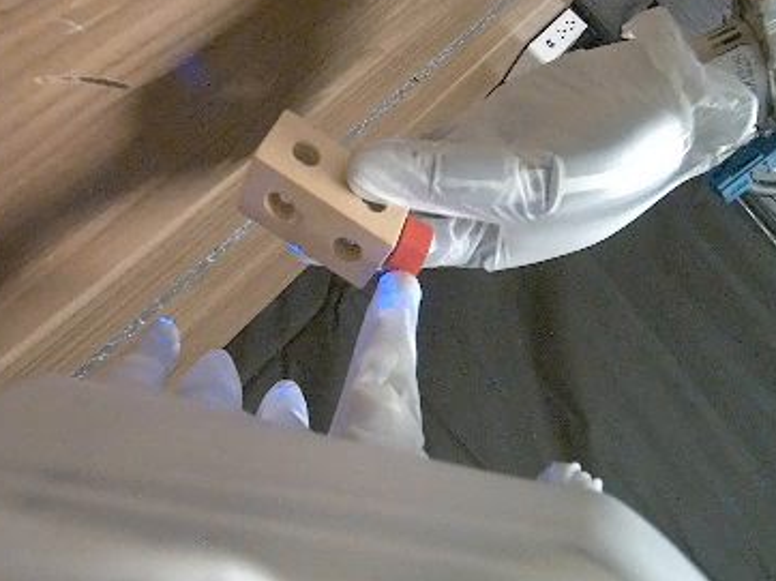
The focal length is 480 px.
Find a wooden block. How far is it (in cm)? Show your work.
Location: (318, 196)
Edges: (256, 153), (390, 248)
Size in the image = √((390 - 256)² + (248 - 153)²) = 164 px
Actual size ≈ 5.9 cm
Depth = focal length · actual size / size in the image = 480 · 5.9 / 164 = 17.3 cm
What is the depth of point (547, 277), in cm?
74.6
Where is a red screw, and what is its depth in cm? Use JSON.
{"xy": [414, 245], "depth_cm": 19.0}
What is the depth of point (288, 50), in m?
0.245
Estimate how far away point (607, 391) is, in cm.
71.7
